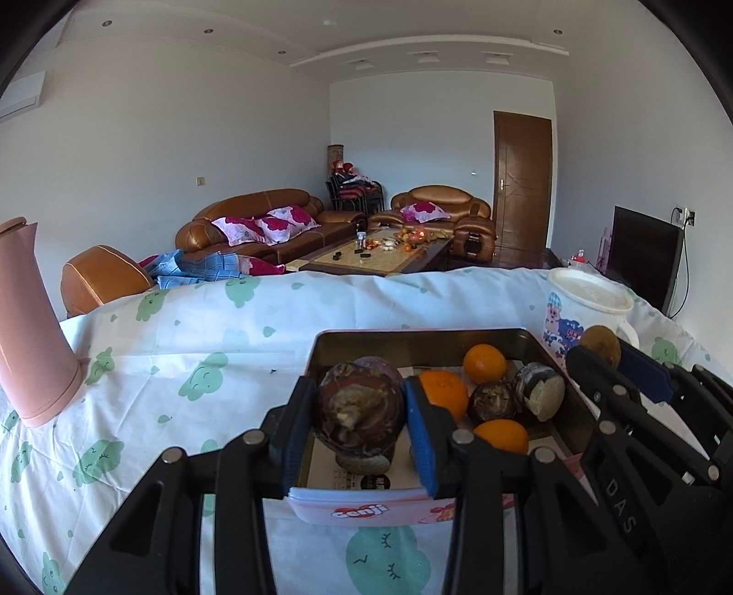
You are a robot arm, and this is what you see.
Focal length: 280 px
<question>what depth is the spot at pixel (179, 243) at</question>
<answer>approximately 215 cm</answer>
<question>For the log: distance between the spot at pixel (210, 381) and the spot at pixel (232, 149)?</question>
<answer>approximately 323 cm</answer>
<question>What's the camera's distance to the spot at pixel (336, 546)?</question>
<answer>approximately 12 cm</answer>
